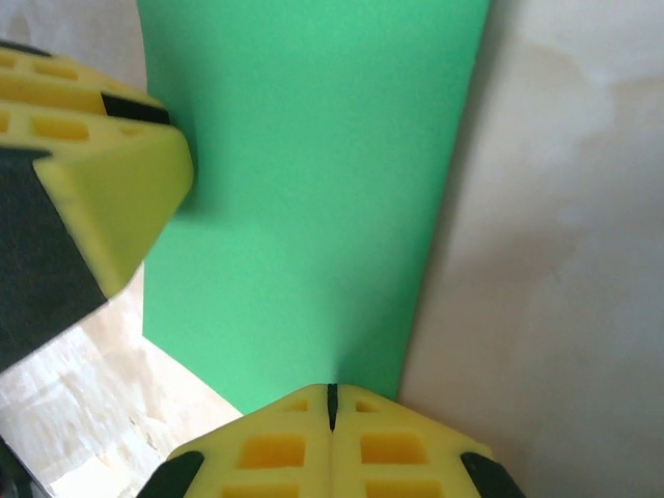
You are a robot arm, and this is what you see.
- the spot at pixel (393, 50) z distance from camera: 6.8cm
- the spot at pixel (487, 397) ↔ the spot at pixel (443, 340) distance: 1.2cm
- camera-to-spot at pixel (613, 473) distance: 6.3cm
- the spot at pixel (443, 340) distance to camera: 7.6cm
